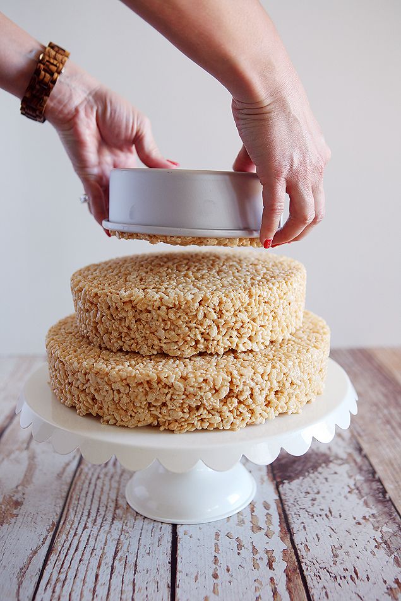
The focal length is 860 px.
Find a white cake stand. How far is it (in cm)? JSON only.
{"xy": [187, 455], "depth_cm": 71.7}
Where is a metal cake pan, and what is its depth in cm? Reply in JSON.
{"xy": [185, 202], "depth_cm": 74.0}
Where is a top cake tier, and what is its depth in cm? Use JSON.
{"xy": [189, 301], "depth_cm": 73.8}
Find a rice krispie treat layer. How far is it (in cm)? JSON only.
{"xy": [188, 381], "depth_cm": 72.6}
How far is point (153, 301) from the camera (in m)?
0.743
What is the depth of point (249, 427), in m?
0.750
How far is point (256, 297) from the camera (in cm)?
75.8
